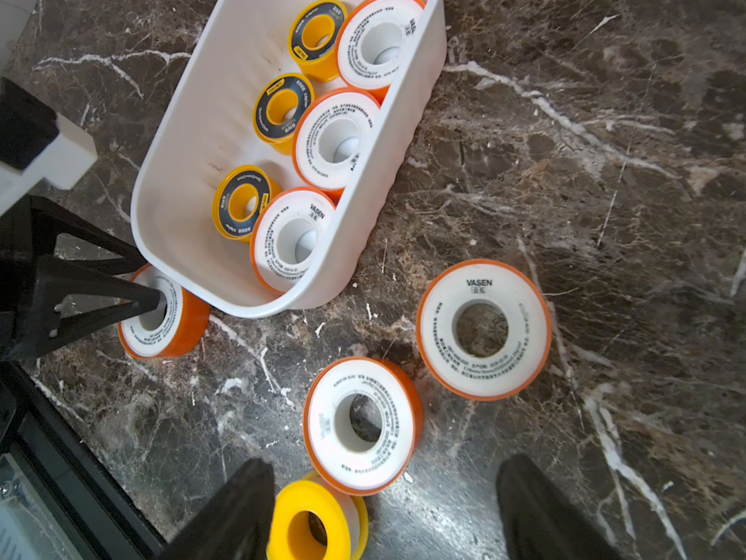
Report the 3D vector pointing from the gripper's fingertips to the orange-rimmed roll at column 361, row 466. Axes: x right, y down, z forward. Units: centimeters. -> (-1.4, 5.0, 10.1)
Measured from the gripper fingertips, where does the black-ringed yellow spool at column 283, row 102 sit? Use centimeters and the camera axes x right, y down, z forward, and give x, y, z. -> (-8.2, -18.3, 17.8)
